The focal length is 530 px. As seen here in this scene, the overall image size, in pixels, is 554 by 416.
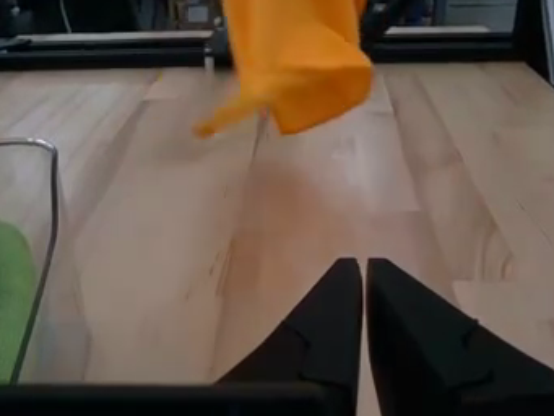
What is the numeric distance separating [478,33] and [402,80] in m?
0.172

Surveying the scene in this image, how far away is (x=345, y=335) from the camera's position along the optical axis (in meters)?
0.070

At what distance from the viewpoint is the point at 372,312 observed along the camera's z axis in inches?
3.64

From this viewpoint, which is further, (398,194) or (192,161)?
(192,161)

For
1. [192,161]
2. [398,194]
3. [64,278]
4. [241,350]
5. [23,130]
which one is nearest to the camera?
[241,350]

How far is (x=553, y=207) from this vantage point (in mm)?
375

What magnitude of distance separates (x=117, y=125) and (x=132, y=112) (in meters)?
0.034

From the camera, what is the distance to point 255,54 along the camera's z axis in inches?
10.93

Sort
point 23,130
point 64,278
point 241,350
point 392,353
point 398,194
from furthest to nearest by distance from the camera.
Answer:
point 23,130
point 398,194
point 64,278
point 241,350
point 392,353

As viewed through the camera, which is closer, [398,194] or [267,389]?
[267,389]

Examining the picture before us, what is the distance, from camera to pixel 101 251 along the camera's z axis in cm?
36.3

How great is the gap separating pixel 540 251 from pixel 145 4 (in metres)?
2.141

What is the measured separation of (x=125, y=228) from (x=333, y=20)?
0.211 metres

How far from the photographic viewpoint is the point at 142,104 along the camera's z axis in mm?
584

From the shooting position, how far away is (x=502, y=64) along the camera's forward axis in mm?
646

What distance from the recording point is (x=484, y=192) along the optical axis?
398 millimetres

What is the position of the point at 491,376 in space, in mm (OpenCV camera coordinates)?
(25, 19, 59)

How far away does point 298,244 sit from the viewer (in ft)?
1.169

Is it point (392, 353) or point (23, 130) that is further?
point (23, 130)

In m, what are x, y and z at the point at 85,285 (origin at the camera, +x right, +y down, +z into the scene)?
(-0.116, 0.047, 0.333)

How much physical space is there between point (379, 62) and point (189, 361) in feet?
1.663

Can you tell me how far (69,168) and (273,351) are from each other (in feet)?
1.451

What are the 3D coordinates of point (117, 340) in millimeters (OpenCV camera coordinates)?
(-85, 71, 293)
